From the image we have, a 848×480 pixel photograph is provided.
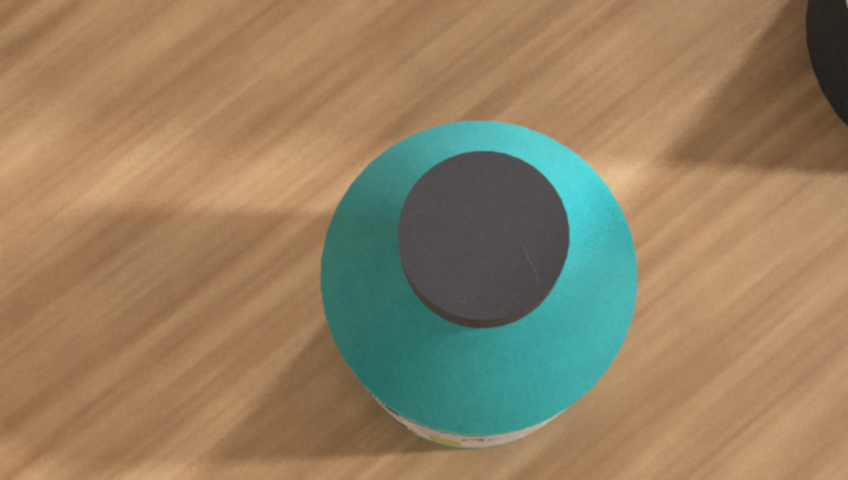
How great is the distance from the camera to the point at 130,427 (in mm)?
388

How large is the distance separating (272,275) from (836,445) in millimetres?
163

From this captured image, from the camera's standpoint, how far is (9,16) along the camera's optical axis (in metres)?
0.410

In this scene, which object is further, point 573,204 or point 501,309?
point 573,204

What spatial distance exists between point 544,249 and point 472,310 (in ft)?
0.054

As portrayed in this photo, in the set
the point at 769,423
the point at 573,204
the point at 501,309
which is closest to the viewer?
the point at 501,309

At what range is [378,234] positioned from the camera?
0.271 meters

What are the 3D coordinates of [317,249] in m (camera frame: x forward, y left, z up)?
(0.396, 0.030, -0.003)

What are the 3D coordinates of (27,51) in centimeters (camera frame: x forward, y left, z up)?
(40.8, 11.6, 5.5)

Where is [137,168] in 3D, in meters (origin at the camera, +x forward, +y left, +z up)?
(0.401, 0.082, 0.021)

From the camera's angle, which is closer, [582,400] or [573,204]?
[573,204]

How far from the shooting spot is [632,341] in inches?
15.33

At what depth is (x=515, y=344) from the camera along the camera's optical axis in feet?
0.864

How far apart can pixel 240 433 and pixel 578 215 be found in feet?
0.499

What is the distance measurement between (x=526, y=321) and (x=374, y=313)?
0.102ft

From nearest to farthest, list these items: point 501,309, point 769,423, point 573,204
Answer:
point 501,309 < point 573,204 < point 769,423

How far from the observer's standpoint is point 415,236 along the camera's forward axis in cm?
24.3

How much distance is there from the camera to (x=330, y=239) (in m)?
0.288

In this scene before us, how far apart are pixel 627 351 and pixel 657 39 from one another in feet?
0.299

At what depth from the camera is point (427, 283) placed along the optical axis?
0.794 ft

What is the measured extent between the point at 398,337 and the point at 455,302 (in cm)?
3.1

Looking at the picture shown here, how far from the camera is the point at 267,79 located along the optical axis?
40.5 cm
